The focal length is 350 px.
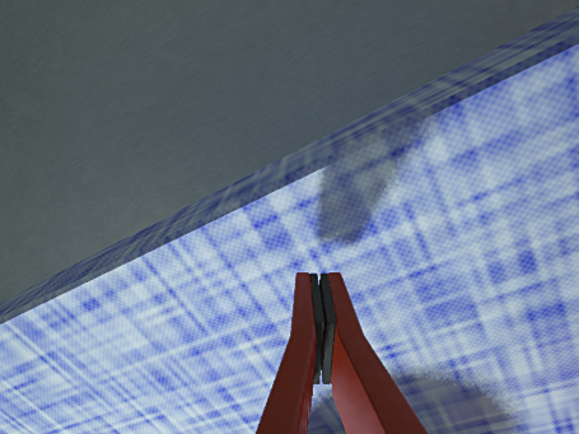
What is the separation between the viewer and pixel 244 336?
14.1 centimetres

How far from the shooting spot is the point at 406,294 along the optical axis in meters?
0.127

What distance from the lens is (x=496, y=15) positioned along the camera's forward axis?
85.5cm

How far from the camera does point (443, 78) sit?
11.7 centimetres

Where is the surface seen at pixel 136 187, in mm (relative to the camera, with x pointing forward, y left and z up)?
(1093, 490, 90)

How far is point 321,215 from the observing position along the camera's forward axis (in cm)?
11.5

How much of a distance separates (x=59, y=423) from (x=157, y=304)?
0.107m

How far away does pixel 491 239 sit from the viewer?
0.381ft

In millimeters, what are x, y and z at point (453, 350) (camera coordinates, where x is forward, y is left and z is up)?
(139, -64, -53)

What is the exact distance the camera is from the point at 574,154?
4.05 inches

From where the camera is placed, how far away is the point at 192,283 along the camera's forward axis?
0.426ft

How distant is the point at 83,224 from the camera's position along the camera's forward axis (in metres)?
1.163

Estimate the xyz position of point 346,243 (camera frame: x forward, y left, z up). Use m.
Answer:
(0.119, -0.019, -0.009)
